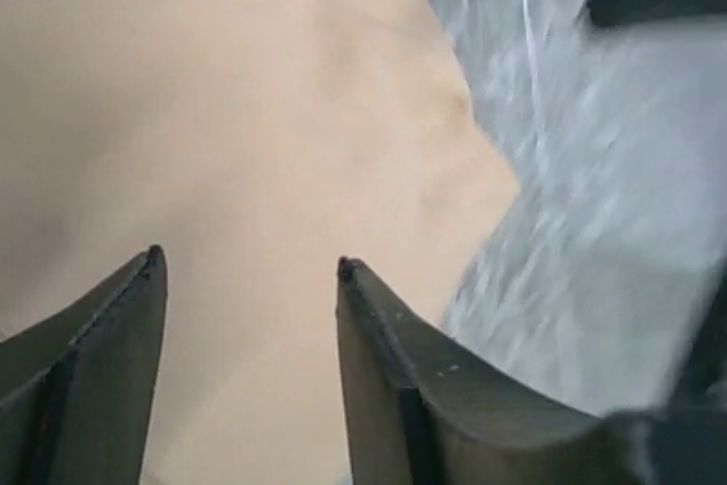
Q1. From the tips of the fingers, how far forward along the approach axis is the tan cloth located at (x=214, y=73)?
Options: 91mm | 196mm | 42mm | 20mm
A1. 91mm

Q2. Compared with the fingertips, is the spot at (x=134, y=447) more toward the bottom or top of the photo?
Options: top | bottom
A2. bottom

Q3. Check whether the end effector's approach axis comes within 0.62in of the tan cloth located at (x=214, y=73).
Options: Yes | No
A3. No

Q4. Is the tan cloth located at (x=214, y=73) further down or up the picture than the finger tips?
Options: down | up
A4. up

